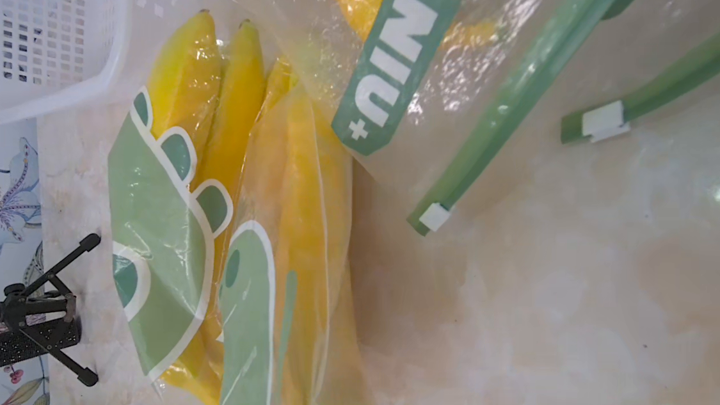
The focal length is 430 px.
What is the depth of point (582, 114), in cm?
18.4
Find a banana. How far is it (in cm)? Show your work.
Position in the image: (184, 82)
Opposite edges: (150, 76), (217, 93)
Apparent span = √((217 − 150)² + (93 − 76)²) = 69 px
True span ≈ 3.6 cm
Distance from the camera = focal length × true span / apparent span = 430 × 3.6 / 69 = 22.4 cm
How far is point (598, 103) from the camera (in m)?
0.181
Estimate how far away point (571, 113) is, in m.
0.187
